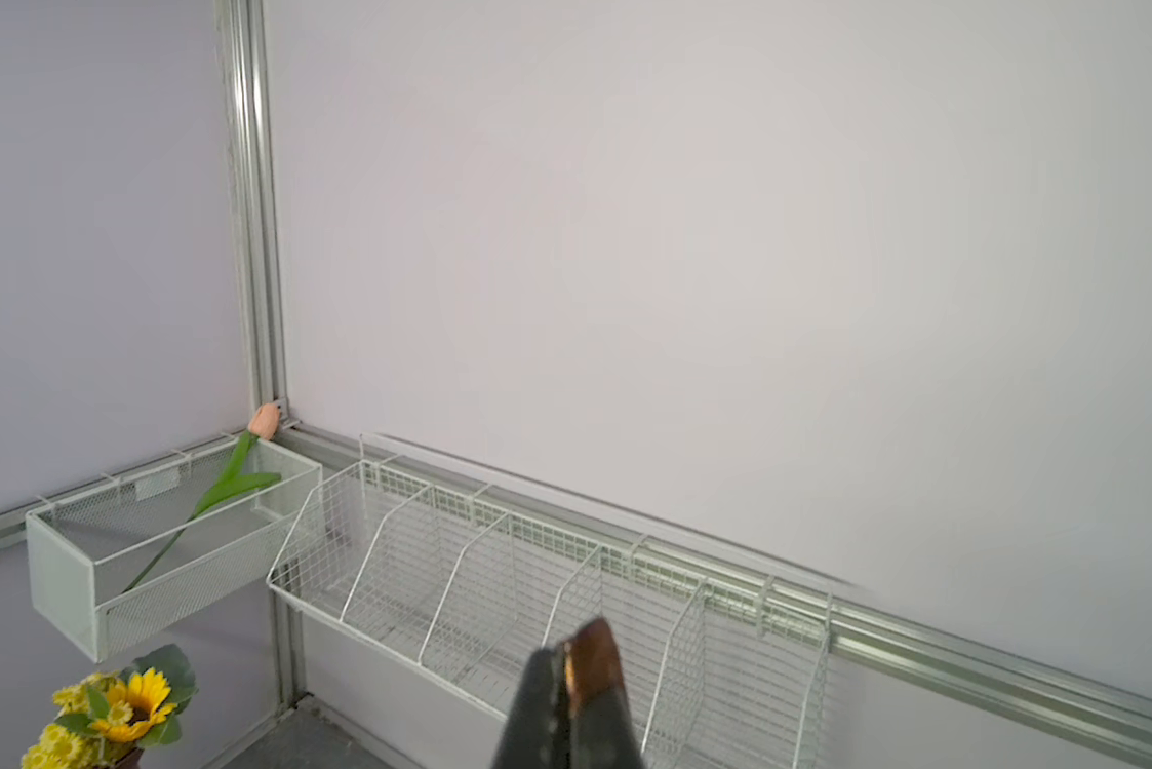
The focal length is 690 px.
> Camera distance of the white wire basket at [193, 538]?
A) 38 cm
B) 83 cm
B) 83 cm
